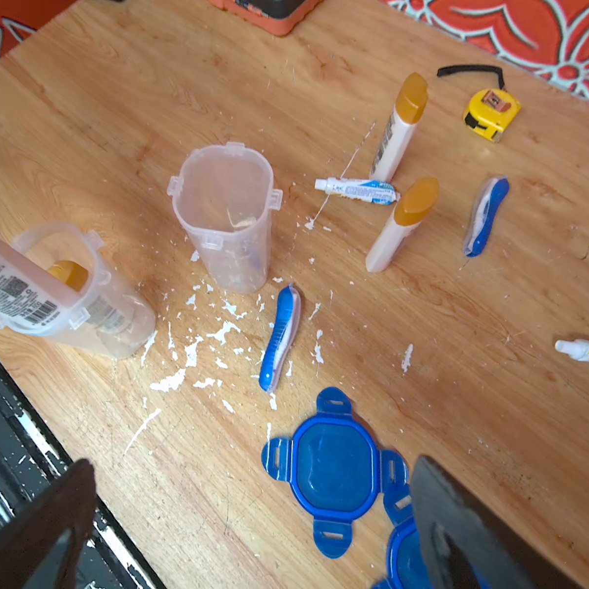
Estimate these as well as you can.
Question: What's the horizontal offset of the toothbrush from the tool tip in this view, in inches? Format: JSON Use signs: + is left.
Answer: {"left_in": -0.9}

Question: Forward distance along the tool axis, fingertips to the toothbrush, in inches? Format: JSON
Answer: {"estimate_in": 8.7}

